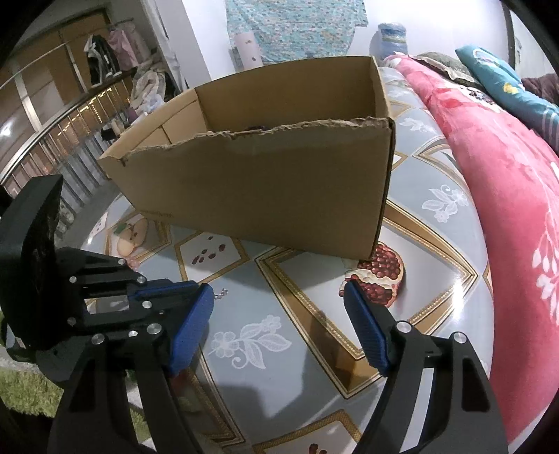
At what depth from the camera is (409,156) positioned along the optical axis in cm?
20.2

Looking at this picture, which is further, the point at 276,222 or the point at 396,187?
the point at 396,187

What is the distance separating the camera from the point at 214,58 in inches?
55.05

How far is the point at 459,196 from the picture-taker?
15.1 centimetres

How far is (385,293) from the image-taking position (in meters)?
0.135

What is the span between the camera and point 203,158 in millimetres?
122

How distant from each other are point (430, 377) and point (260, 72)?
0.381 metres

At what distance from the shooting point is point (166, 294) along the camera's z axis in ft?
0.469

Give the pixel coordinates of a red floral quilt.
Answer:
(506, 182)

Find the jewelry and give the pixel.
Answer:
(219,293)

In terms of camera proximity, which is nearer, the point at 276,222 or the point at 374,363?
the point at 374,363

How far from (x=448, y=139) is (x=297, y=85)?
243mm

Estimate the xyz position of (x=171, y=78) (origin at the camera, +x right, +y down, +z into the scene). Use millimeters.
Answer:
(-1011, -1458, 1471)

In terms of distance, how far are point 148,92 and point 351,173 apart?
217.3cm

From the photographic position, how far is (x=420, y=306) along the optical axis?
119mm

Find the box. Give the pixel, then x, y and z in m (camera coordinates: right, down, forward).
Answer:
(265, 188), at (-0.007, -0.026, 0.127)

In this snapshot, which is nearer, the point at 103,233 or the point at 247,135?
the point at 247,135

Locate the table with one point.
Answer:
(314, 349)

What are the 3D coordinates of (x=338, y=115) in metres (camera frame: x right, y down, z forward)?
(0.086, -0.164, 0.263)

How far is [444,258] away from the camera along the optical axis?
0.428ft

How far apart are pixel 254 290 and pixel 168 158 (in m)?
0.119
